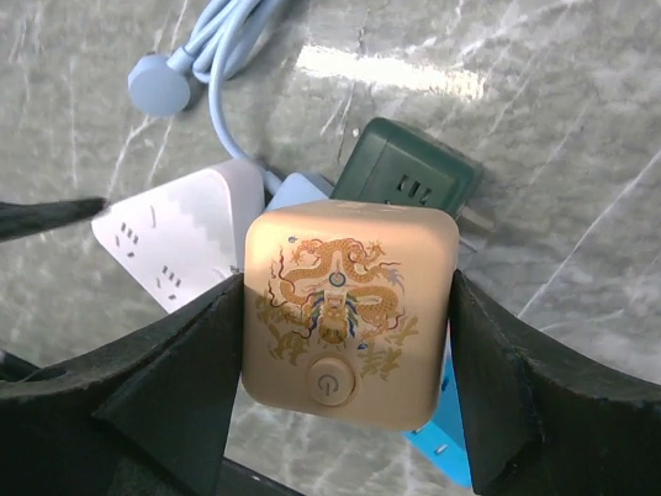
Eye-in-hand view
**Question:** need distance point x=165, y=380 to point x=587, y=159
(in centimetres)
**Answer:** My estimate is 23.2 cm.

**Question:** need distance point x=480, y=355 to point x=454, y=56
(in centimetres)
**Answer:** My estimate is 20.4 cm.

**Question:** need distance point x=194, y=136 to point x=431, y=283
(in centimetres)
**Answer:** My estimate is 25.7 cm.

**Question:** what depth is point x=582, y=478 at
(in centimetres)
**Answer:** About 5.9 cm from the camera.

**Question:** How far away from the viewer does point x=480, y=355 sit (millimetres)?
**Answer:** I'd estimate 104 mm.

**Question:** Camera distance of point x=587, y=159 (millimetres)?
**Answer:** Point x=587, y=159 sits about 241 mm away.

